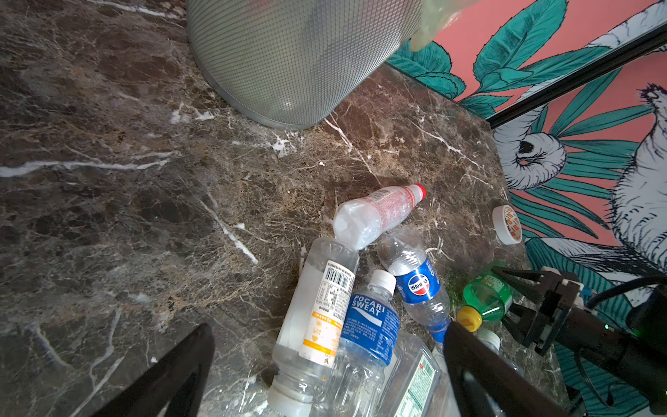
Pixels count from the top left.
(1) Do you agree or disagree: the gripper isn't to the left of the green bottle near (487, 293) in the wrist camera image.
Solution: Disagree
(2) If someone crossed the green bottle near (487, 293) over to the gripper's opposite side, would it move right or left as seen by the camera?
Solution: Left
